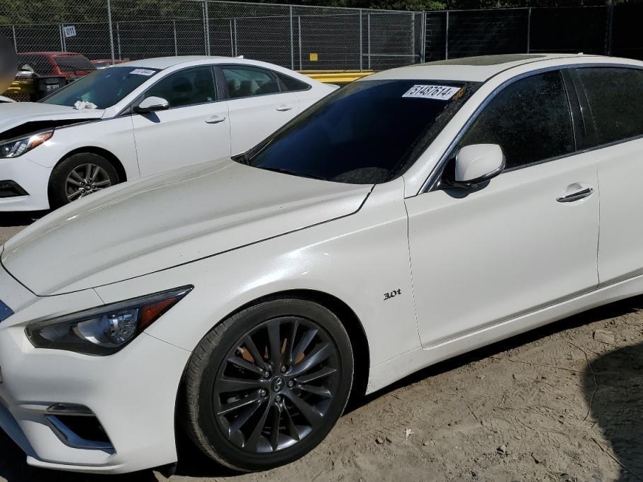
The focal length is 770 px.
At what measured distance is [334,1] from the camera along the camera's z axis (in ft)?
127

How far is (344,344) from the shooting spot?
3187mm

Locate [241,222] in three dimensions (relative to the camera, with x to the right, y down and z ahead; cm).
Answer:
(-33, -8, 318)

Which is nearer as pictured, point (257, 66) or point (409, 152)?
point (409, 152)

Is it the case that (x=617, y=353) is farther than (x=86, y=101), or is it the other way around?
(x=86, y=101)

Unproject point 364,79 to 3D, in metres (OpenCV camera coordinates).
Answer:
(0.25, -0.95, 4.50)

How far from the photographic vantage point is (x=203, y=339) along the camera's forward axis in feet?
9.46

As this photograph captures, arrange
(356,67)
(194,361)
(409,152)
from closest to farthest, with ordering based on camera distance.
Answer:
(194,361)
(409,152)
(356,67)

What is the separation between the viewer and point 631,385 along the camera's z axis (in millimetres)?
3723

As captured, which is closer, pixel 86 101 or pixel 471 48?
pixel 86 101

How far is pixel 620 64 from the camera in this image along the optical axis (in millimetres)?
4253

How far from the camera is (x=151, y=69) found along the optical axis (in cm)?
807

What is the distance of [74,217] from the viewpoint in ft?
12.4

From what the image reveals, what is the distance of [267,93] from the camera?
8558 millimetres

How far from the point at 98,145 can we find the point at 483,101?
4.84m

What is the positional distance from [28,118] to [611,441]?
244 inches

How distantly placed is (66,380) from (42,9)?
1831 centimetres

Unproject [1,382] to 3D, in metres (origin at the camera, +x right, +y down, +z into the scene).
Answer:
(-1.21, 0.54, 3.01)

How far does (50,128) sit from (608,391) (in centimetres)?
577

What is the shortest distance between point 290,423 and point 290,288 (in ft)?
1.91

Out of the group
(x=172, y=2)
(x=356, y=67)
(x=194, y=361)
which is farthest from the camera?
(x=356, y=67)

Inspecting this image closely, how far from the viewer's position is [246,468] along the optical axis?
3104 mm

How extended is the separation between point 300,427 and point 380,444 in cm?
40
